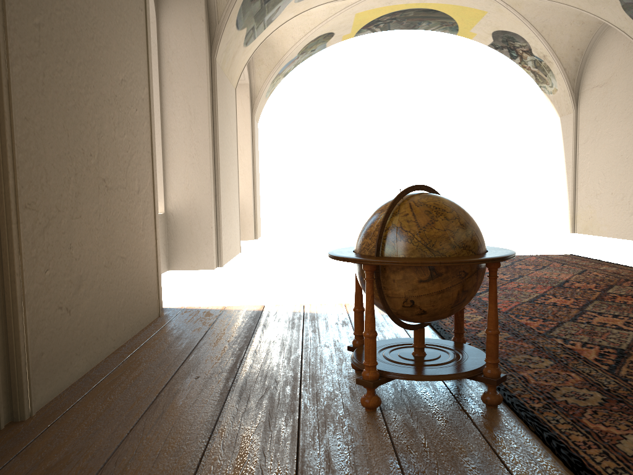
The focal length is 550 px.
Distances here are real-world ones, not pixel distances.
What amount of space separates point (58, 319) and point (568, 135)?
1938cm

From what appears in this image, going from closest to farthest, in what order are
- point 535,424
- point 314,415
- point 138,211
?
point 535,424
point 314,415
point 138,211

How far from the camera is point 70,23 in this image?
423 centimetres

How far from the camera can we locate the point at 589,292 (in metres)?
7.42

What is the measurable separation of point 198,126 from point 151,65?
12.8ft

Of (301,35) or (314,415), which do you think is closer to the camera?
(314,415)

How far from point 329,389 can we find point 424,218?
141 cm

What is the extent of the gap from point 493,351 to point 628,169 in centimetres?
1507

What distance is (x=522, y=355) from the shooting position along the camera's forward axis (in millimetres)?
4579

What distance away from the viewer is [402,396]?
12.3 feet

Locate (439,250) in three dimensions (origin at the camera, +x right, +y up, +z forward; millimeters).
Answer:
(761, -14, 3398)

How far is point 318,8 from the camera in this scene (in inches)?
640

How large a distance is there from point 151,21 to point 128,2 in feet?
16.9

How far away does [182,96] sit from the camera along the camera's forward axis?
10.6m

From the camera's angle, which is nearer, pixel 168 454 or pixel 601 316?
pixel 168 454

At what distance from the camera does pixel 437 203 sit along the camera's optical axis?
357cm

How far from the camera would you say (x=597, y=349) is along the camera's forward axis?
4.69m

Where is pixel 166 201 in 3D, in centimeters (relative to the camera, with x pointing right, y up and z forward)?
(-294, 91, 1074)

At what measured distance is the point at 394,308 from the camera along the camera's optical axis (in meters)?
3.61

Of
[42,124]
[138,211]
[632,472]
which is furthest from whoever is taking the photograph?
[138,211]

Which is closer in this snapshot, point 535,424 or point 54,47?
point 535,424

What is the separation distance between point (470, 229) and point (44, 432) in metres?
2.89

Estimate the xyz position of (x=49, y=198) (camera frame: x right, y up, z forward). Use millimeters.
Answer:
(-1867, 351, 3827)
